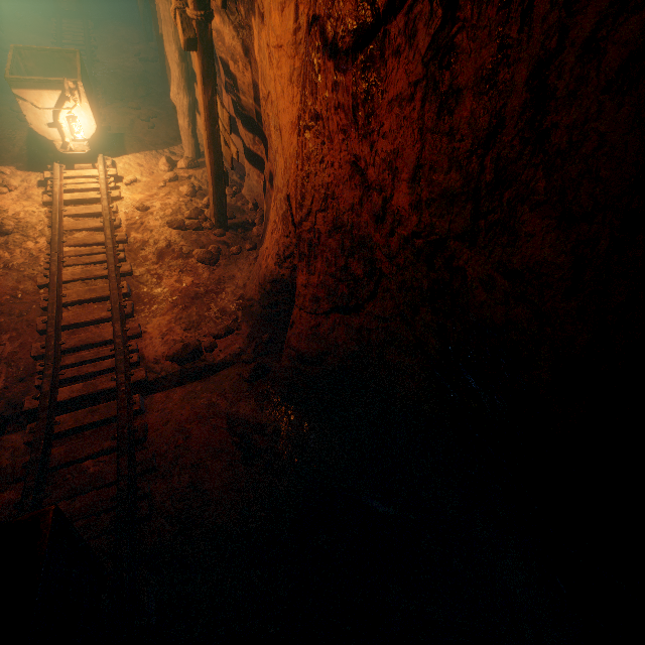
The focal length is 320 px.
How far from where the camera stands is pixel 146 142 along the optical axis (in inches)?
291

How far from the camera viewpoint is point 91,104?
19.4 feet

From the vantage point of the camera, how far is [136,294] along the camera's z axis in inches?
192

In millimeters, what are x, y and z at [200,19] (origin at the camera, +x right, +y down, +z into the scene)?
(-1371, -3391, 3611)

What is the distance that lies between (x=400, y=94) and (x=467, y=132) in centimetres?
48

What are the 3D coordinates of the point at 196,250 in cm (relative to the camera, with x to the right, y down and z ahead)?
(-210, -119, 534)

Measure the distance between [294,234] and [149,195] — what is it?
4333 mm

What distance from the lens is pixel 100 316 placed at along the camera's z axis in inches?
171

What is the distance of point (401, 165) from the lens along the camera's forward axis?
68.8 inches

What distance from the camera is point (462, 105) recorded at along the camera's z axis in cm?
133

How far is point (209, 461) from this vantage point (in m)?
3.16

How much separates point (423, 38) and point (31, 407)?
4.61m

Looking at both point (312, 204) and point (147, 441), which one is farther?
point (147, 441)

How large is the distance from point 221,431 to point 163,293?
256 centimetres

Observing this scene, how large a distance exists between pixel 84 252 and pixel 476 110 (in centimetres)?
569

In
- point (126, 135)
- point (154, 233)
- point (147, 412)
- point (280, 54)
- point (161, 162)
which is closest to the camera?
point (280, 54)

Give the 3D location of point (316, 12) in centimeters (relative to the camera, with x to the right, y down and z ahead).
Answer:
(-4, -204, 212)

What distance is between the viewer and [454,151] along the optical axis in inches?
55.5

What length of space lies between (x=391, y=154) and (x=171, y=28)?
6205 millimetres

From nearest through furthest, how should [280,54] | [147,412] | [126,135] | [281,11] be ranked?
[281,11] < [280,54] < [147,412] < [126,135]

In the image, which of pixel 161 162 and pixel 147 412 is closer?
pixel 147 412

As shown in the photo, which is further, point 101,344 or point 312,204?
point 101,344

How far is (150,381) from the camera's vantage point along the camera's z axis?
408 cm
